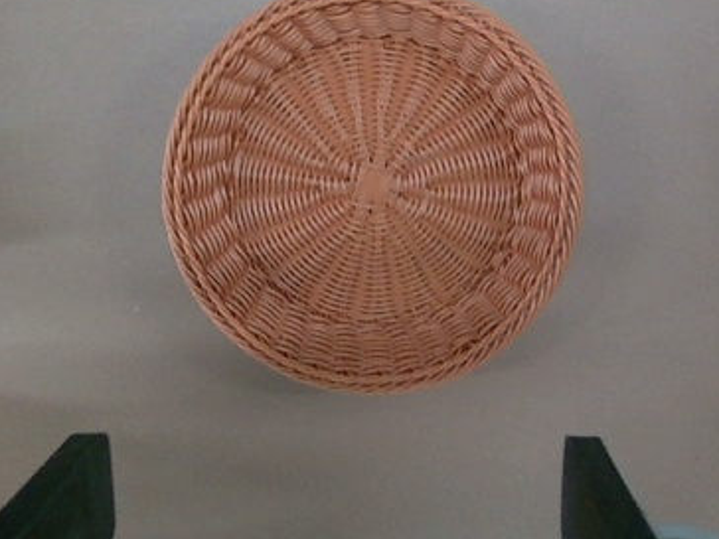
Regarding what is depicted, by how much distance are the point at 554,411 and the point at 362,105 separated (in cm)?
29.1

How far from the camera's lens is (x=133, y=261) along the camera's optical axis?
0.608 meters

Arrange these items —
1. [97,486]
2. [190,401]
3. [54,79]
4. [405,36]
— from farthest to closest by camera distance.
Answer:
[190,401]
[54,79]
[405,36]
[97,486]

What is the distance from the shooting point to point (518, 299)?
559mm

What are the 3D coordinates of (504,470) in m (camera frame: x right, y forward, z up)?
(0.120, 0.639, -0.164)

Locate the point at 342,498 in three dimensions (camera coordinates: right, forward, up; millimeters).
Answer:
(-13, 648, -187)

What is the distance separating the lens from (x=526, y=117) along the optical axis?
536 millimetres

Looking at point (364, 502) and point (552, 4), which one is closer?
point (552, 4)

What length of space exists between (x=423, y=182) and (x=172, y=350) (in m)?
0.240

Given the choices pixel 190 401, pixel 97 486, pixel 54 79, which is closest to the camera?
pixel 97 486

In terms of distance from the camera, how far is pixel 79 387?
633 millimetres

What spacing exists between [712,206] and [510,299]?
0.595 ft

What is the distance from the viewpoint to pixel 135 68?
57.3cm

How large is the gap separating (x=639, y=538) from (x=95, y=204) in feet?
1.801

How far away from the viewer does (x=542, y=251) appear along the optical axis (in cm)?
55.0

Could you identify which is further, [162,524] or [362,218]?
[162,524]

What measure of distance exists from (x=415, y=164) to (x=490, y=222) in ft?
0.236

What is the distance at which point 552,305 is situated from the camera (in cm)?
60.7

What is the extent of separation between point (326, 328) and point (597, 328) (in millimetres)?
216

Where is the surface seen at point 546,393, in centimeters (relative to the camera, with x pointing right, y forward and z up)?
(15.2, 62.3, -10.0)

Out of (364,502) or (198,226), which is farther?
(364,502)

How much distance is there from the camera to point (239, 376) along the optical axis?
2.056 ft

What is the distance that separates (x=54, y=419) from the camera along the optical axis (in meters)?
0.639
